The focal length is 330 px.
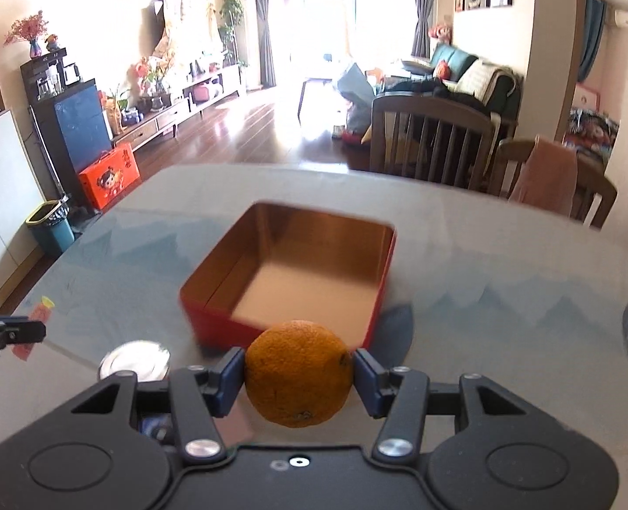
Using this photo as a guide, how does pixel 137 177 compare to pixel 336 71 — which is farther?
pixel 336 71

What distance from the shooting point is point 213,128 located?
3.118 meters

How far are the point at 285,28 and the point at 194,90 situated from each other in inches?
75.99

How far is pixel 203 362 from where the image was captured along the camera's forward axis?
0.298m

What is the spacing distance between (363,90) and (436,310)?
2271mm

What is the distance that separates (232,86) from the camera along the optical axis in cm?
376.5

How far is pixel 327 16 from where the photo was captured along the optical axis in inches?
147.81

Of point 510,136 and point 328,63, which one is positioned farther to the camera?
point 328,63

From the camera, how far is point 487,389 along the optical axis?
0.076 metres

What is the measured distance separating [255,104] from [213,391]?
4.209 meters

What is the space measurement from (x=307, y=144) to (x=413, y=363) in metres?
2.599

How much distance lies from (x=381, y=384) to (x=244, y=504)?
6.7 cm

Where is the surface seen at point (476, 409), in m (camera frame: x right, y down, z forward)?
(0.041, 0.037, 0.067)

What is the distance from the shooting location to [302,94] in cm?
302.8

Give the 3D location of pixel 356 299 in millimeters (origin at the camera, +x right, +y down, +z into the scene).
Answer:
(48, 50, 363)

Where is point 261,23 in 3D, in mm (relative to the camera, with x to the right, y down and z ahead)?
(-695, -3298, 3717)

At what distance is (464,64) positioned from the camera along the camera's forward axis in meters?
2.201

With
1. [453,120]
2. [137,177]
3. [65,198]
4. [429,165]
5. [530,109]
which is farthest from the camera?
[137,177]

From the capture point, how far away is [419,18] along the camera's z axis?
133.55 inches

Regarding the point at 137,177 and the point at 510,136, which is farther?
the point at 137,177

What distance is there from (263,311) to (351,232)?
0.140m

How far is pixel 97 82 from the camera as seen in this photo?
201.6cm

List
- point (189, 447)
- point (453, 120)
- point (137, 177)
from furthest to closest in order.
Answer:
1. point (137, 177)
2. point (453, 120)
3. point (189, 447)
